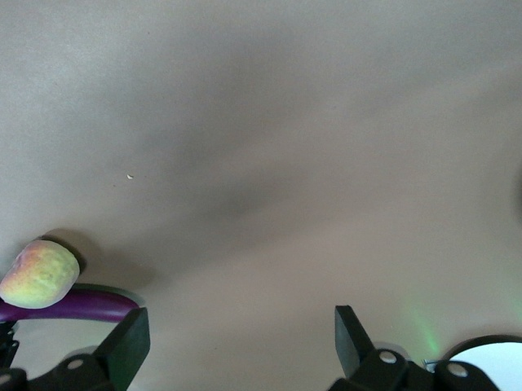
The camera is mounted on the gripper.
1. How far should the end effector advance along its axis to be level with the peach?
It's 17.9 centimeters.
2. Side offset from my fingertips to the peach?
Close to 22.9 centimeters to the left.
